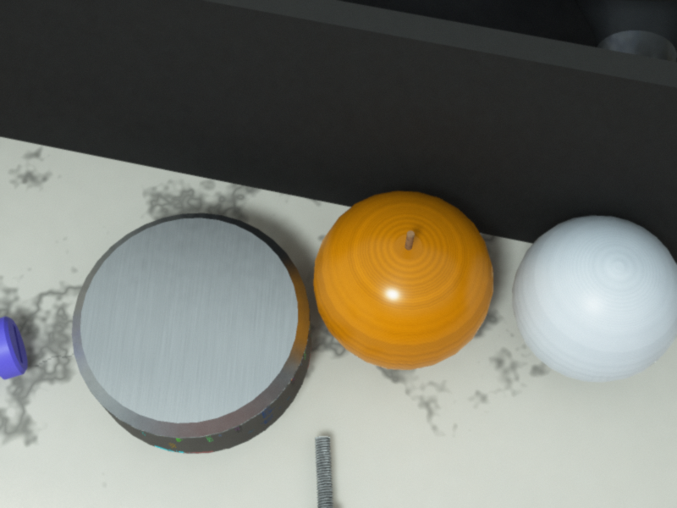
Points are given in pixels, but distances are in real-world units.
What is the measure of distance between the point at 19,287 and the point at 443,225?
0.17 m

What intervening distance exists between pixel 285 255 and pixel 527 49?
0.12m

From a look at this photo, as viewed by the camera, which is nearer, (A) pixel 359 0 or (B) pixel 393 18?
(B) pixel 393 18

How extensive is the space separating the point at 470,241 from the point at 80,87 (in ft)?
0.51

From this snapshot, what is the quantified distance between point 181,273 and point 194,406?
50mm

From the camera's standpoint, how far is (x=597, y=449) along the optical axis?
1.167ft

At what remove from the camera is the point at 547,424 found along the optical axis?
35.9cm

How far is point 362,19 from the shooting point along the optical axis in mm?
287

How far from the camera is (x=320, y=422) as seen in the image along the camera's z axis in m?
0.36

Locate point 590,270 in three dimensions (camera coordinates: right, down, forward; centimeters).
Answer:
(8.4, 0.6, 32.0)

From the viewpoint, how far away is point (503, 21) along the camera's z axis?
16.89 inches

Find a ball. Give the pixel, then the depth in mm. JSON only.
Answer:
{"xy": [597, 299], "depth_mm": 318}

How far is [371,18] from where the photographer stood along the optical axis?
0.941 feet

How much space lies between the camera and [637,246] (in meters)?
0.33

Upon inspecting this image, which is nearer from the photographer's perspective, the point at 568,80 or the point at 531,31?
the point at 568,80

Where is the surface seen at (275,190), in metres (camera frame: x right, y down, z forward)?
(-0.026, -0.026, 0.397)

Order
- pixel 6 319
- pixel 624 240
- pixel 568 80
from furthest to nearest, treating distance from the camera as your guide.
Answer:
pixel 6 319 → pixel 624 240 → pixel 568 80

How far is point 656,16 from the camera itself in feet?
1.17
